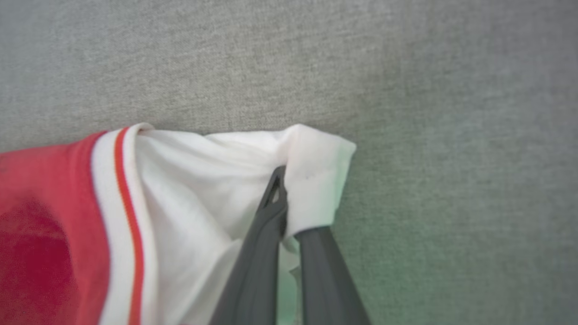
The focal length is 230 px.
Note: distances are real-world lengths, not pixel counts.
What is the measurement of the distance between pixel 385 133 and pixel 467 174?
35 mm

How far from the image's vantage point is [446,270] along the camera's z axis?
0.091 metres

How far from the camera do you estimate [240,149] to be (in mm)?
100

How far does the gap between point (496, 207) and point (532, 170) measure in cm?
2.0

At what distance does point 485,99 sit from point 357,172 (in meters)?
0.056

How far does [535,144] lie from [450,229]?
0.148 feet

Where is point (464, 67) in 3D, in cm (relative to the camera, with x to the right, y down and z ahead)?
(6.8, -3.7, 8.6)

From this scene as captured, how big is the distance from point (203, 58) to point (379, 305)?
0.136 meters

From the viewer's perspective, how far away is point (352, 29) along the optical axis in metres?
0.092

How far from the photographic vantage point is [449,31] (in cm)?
8.6

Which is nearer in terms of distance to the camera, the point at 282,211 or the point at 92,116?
the point at 282,211

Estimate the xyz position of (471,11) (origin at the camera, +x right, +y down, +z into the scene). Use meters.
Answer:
(0.071, -0.059, 0.085)

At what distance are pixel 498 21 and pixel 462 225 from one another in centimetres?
8.1

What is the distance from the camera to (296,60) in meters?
0.096

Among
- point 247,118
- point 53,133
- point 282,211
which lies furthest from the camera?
point 53,133

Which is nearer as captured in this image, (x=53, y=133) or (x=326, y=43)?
(x=326, y=43)

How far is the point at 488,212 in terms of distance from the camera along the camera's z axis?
0.287 feet

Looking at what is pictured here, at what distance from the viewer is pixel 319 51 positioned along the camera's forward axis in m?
0.095

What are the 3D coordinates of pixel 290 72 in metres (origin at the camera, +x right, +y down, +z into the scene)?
(0.001, -0.039, 0.097)

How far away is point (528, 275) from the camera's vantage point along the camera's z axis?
0.283ft

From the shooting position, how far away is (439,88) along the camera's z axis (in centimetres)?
8.8

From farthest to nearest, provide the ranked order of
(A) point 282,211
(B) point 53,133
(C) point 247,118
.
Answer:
1. (B) point 53,133
2. (C) point 247,118
3. (A) point 282,211
